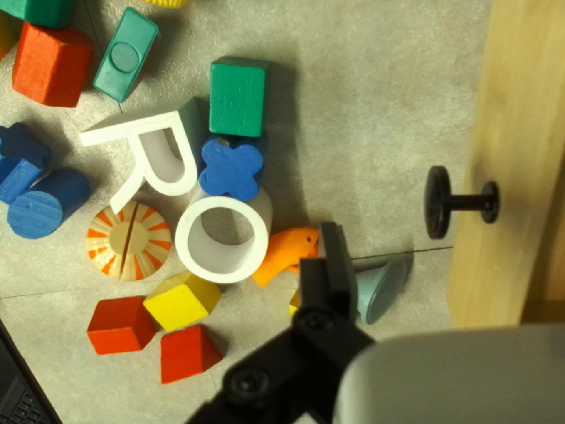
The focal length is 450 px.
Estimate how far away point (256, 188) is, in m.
0.274
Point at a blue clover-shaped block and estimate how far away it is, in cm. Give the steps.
Pixel: (231, 153)
Edges: (203, 158), (261, 169)
Apparent size = √((261 - 203)² + (169 - 158)²) = 59 px
True size ≈ 3.5 cm
Depth = focal length · true size / apparent size = 450 · 3.5 / 59 = 26.7 cm
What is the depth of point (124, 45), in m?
0.253
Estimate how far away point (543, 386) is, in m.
0.070
